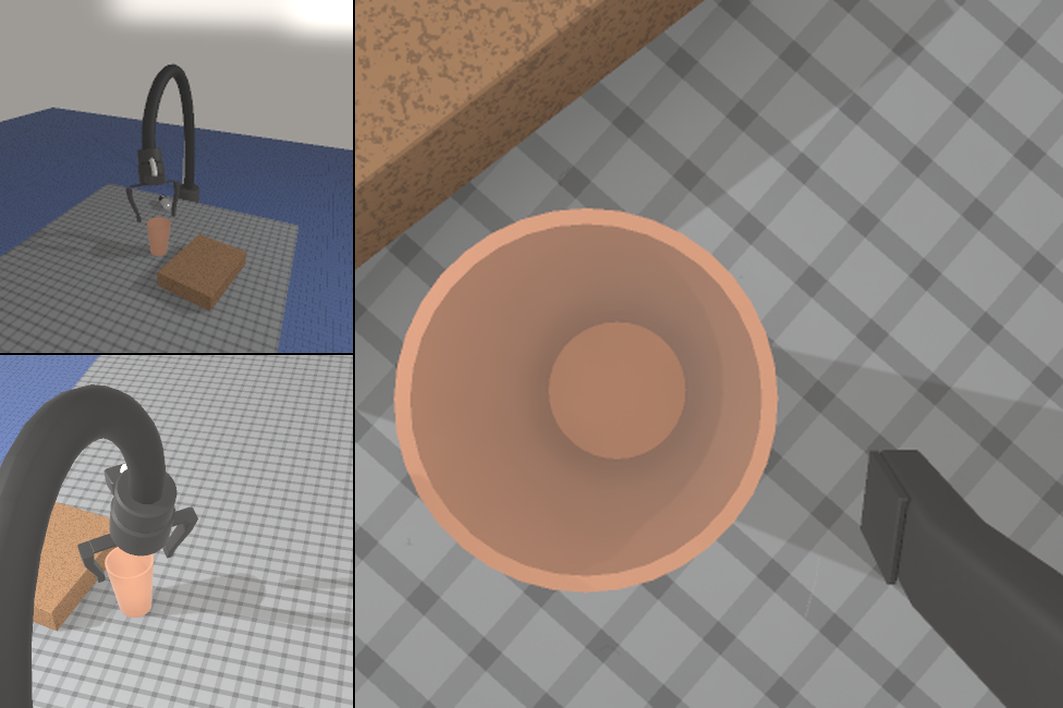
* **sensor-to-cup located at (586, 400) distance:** 224 millimetres
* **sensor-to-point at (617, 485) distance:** 191 millimetres
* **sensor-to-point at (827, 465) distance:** 233 millimetres
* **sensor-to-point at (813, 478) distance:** 233 millimetres
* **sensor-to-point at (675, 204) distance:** 233 millimetres
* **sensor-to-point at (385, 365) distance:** 224 millimetres
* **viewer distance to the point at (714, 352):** 168 millimetres
